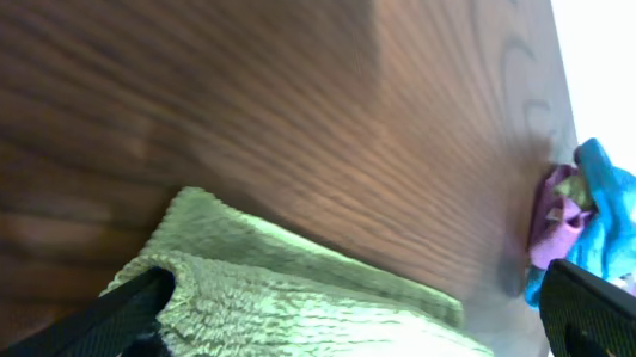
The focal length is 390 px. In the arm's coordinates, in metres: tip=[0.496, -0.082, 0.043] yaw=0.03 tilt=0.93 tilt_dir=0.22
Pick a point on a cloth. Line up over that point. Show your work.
Cloth: pixel (274, 297)
Spot straight below the gripper: (233, 221)
Offset right in the image ≈ 0.003 m
Offset up in the image ≈ -0.023 m
Image right, in the arm's axes = (cos(yaw), sin(yaw)) = (cos(0.03), sin(0.03)) = (1.000, 0.030)
Image up, in the arm's axes = (-sin(yaw), cos(yaw)) = (-0.030, 1.000)
Move = offset right × image right + offset up × image up = 0.003 × (1.000, 0.030) + (-0.023) × (-0.030, 1.000) = (0.004, -0.023) m
Target = tip + move = (0.496, -0.082) + (0.004, -0.023) = (0.500, -0.105) m
Distance to move = √(0.004² + (-0.023)²) = 0.023 m
Lined up before moving (within 0.02 m)? 0.023 ≥ 0.02, so no
